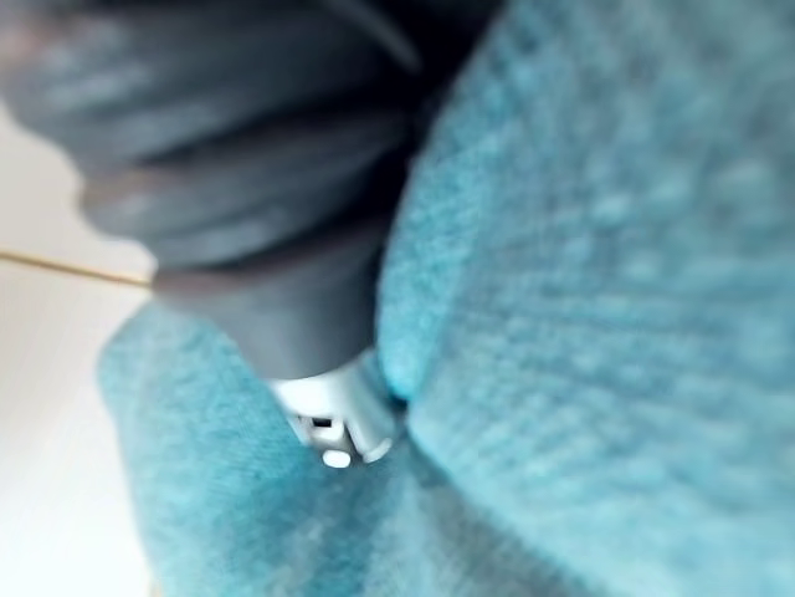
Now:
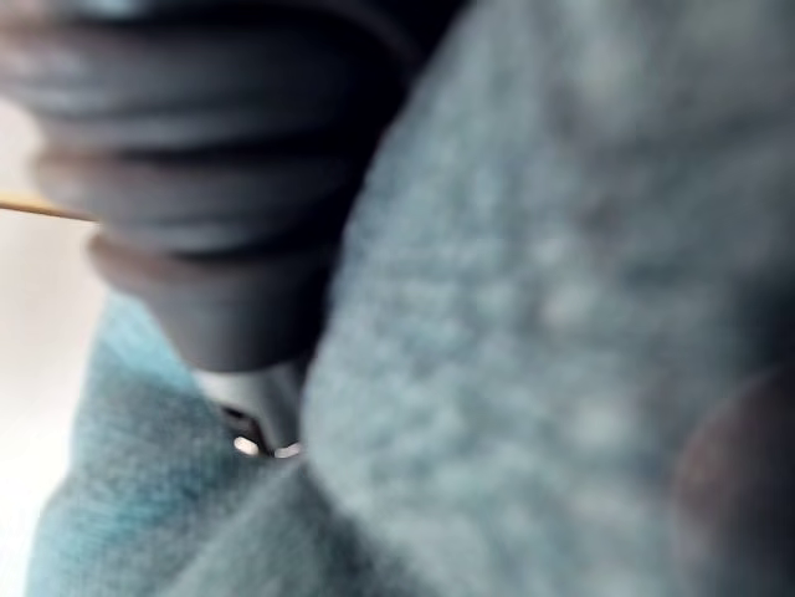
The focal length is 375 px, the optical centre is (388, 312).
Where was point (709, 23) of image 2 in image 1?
out of view
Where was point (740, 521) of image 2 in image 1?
out of view
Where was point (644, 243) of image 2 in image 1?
out of view
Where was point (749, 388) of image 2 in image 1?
out of view
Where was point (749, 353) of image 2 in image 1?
out of view
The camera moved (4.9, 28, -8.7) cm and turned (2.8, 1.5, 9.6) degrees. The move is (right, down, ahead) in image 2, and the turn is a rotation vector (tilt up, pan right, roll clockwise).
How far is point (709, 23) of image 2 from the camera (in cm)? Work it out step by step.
Same point in image 1: out of view, so can't triangulate
Depth ≈ 3.3 cm
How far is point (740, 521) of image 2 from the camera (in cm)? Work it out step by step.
Same point in image 1: out of view, so can't triangulate
Depth ≈ 3.3 cm
